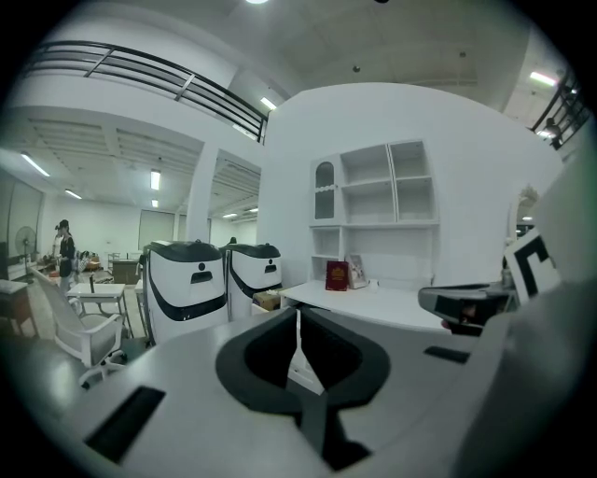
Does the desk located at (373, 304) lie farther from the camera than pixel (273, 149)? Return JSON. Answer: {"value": false}
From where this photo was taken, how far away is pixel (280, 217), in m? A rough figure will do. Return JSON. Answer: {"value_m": 1.91}
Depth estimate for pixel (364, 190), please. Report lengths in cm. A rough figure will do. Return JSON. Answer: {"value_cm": 113}
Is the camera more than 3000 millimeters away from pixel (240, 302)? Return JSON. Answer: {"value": false}
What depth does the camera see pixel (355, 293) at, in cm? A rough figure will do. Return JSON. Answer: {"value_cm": 97}
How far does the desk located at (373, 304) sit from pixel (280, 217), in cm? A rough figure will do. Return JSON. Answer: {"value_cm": 151}
